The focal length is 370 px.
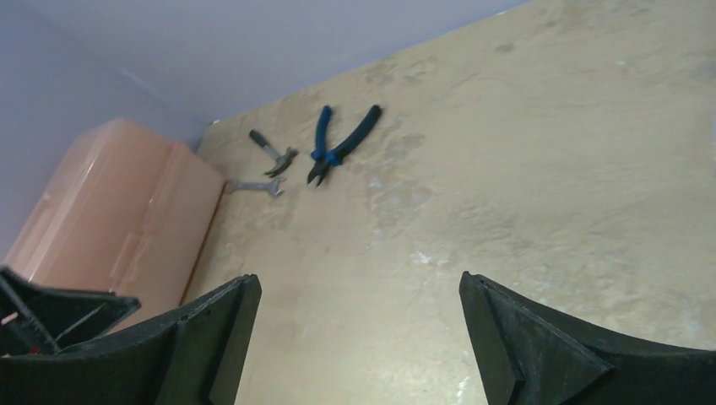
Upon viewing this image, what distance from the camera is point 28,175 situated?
63.6cm

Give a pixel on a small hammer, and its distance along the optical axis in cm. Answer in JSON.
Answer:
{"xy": [273, 152], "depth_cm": 65.2}

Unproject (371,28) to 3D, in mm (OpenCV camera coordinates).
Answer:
(11, -275, 560)

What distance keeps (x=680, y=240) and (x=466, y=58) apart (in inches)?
12.93

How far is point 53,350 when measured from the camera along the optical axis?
0.317 meters

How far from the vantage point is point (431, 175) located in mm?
444

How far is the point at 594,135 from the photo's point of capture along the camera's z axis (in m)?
0.353

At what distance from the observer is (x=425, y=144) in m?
0.470

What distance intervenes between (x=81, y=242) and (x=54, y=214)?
71 millimetres

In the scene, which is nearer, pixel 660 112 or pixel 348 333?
pixel 660 112

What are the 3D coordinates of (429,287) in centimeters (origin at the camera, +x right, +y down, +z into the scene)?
(6.8, 8.4, 38.4)

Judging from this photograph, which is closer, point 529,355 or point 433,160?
point 529,355

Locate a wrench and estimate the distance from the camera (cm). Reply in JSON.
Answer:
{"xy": [254, 187], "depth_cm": 64.6}

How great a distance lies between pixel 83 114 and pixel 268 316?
0.575m

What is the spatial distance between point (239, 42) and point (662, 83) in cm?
60.4

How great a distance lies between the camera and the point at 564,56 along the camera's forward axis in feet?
1.342

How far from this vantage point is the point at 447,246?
392 millimetres

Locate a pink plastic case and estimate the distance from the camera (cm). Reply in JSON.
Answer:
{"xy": [110, 219], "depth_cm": 53.8}

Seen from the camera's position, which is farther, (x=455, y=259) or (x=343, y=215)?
(x=343, y=215)

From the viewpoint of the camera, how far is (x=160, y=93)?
818 millimetres
